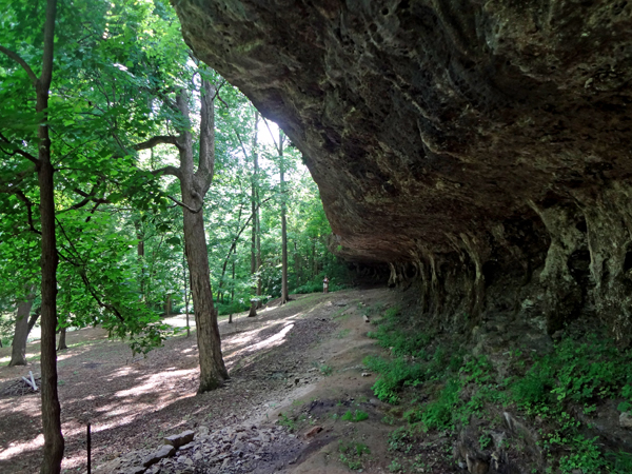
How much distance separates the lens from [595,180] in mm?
4094

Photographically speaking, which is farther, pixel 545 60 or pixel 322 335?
pixel 322 335

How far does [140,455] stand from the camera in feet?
20.1

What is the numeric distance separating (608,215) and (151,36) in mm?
8716

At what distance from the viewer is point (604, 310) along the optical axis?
4.73m

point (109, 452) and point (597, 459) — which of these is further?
point (109, 452)

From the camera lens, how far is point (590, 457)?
3477 mm

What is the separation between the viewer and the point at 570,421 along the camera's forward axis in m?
3.88

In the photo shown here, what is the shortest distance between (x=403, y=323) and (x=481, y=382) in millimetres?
5776

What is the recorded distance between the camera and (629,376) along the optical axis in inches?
152

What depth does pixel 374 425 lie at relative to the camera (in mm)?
6004

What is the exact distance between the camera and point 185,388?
10617mm

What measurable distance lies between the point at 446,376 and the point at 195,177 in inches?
310

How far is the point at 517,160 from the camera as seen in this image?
13.9 feet

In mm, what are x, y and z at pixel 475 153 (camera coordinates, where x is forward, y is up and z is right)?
(4234, 954, 1818)

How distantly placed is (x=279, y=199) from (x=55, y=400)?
16244 millimetres

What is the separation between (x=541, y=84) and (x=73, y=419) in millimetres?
11138

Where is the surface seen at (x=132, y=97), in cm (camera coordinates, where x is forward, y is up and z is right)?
(802, 301, -396)

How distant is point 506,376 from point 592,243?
2.12 m

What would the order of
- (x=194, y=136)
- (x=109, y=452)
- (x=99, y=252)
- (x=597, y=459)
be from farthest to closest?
(x=194, y=136) → (x=109, y=452) → (x=99, y=252) → (x=597, y=459)

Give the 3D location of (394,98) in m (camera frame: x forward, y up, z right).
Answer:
(3.96, 1.48, 0.84)

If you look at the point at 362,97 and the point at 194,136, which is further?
the point at 194,136

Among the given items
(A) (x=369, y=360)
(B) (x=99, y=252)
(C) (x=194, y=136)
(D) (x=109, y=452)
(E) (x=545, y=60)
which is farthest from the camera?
(C) (x=194, y=136)
